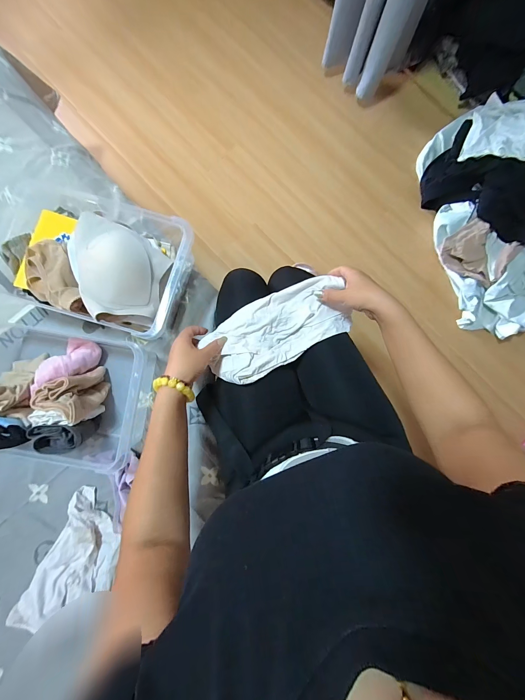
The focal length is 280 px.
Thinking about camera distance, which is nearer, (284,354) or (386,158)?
(284,354)

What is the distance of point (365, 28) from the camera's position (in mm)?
945

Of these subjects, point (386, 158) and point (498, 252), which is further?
point (386, 158)

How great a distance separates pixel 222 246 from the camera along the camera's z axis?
1057mm

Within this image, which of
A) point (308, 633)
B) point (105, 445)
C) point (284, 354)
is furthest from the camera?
point (105, 445)

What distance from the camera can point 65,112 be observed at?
1.100m

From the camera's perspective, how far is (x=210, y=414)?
51.3 centimetres

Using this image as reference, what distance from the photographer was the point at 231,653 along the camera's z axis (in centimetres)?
16.0

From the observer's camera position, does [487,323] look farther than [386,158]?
No

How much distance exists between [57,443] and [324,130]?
4.571ft

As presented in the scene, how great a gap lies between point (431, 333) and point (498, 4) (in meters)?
1.304

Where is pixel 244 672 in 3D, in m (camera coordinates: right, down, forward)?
(-0.010, 0.174, 0.150)

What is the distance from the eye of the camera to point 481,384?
1.051 meters

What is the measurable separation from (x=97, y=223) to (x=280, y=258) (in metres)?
0.681

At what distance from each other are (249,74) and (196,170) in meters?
0.503

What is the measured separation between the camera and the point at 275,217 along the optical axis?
1.088 meters

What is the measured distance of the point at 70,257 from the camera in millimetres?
507

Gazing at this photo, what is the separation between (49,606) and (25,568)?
98 millimetres

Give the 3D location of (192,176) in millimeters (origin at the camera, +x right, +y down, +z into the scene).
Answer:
(-277, -693, 1108)

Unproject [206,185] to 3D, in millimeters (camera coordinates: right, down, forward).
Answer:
(-221, -655, 1104)

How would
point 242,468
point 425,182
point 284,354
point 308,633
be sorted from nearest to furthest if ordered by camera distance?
1. point 308,633
2. point 242,468
3. point 284,354
4. point 425,182

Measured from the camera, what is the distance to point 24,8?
1.162m
